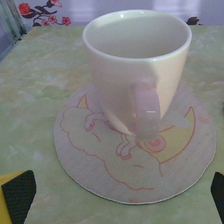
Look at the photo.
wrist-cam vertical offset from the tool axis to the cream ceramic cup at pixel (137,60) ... Up: 4.5 centimeters.
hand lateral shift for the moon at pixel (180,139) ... Right: 6.0 centimeters.
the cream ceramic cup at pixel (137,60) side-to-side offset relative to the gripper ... Right: 0.8 centimeters.
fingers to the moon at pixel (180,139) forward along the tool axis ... 8.6 centimeters.
